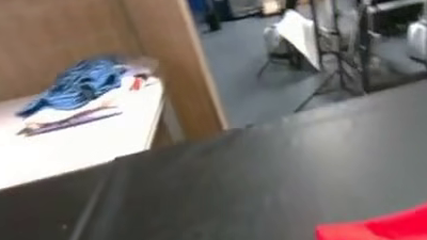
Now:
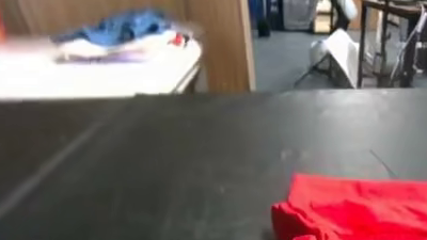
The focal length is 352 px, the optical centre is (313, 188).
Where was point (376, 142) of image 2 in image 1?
[344, 167]
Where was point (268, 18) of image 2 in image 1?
[215, 9]
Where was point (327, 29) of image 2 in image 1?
[276, 9]
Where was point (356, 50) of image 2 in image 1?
[310, 28]
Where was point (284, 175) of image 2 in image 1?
[271, 224]
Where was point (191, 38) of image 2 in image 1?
[149, 76]
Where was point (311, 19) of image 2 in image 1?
[258, 3]
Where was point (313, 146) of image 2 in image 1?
[290, 185]
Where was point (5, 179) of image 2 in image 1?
out of view
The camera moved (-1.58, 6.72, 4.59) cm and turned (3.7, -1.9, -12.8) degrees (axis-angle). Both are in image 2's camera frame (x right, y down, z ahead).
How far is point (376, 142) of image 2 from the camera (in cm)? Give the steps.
Same point in image 1: (344, 167)
Lens distortion: small
With the camera's turn undone = (344, 167) rotated by (-3.7, 1.9, 12.8) degrees = (357, 198)
Shift in y = 198 − 142 = 56 px
Pixels from centre = 198 − 188 = 10 px
Depth = (focal length × move down − pixels from centre × move ahead) ÷ shift = (352 × 6.72 − 10 × 4.59) ÷ 56 = (2365.44 − 45.9) ÷ 56 = 2319.54 ÷ 56 = 41.4 cm
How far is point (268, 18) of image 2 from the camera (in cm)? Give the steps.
Same point in image 1: (215, 9)
Lens distortion: small
With the camera's turn undone = (215, 9) rotated by (-3.7, 1.9, 12.8) degrees = (268, 23)
Shift in y = 23 − 18 = 5 px, too small to triangulate
Depth ≈ 598.5 cm
